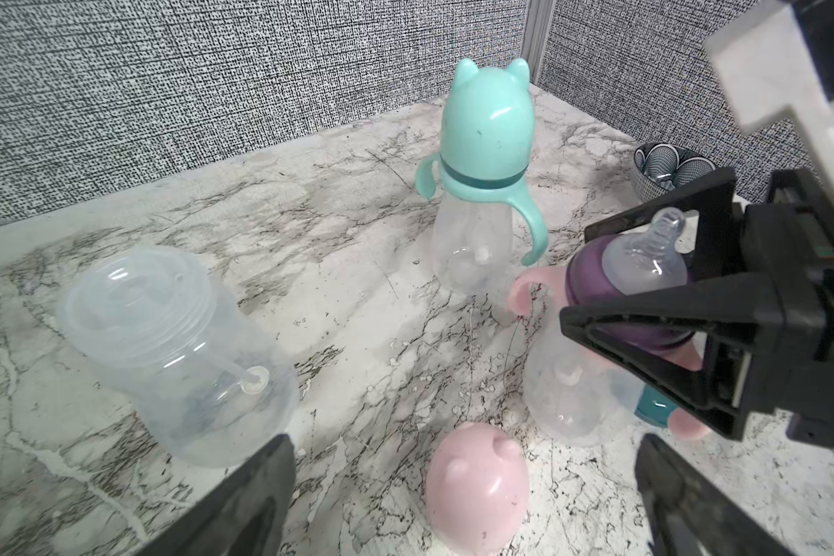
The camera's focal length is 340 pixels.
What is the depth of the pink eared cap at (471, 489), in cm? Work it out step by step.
Actual span ≈ 6.0 cm
Edge pixels: (425, 489), (529, 489)
Apparent span = 529 − 425 = 104 px
Depth = focal length × actual span / apparent span = 340 × 6.0 / 104 = 19.6 cm
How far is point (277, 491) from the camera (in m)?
0.084
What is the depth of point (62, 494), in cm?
20.4
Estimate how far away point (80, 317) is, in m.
0.137
